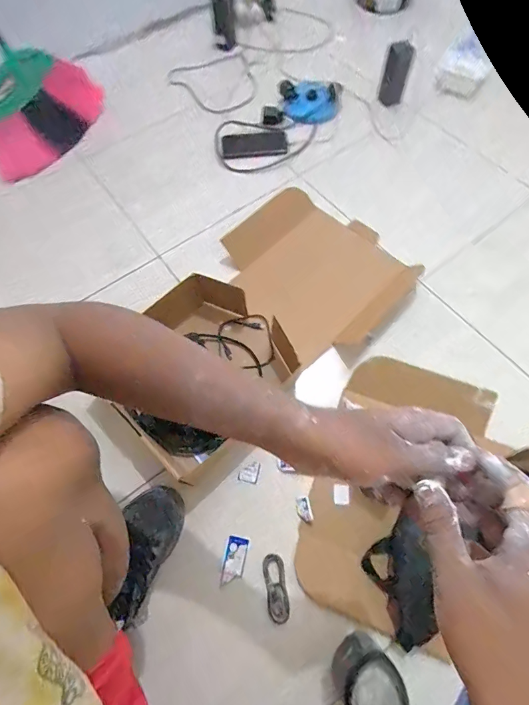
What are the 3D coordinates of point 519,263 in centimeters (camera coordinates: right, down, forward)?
(57.9, -20.2, 85.6)

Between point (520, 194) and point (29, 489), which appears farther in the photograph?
point (520, 194)

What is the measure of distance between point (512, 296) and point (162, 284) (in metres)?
0.765

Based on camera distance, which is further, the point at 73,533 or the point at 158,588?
the point at 158,588

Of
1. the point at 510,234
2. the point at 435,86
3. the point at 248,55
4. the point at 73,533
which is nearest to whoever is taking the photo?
the point at 73,533

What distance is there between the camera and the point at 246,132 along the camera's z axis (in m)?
1.058

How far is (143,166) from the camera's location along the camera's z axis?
3.291 feet

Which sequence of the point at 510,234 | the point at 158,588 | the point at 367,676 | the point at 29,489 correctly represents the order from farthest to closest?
the point at 510,234, the point at 158,588, the point at 367,676, the point at 29,489

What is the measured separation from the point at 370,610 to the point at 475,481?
1.425 feet

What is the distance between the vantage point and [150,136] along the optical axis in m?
1.049

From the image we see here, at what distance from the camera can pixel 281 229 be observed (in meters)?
0.867

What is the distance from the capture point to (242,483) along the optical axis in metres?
0.666

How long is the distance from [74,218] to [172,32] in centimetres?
72.9

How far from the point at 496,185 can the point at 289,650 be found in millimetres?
1101

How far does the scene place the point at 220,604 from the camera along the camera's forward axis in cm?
60.0

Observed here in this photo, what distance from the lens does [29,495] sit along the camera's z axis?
242mm

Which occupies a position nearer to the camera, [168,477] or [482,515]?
[482,515]

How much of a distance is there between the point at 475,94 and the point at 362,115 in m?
0.358

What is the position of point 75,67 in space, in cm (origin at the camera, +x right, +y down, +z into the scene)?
(-55.9, -84.3, 110.4)

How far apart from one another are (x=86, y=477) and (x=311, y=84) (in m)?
1.204

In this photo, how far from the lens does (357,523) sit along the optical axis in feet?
2.135

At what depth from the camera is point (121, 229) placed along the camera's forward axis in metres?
1.015

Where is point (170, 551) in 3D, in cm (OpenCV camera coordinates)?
(-15.2, 32.0, 60.8)
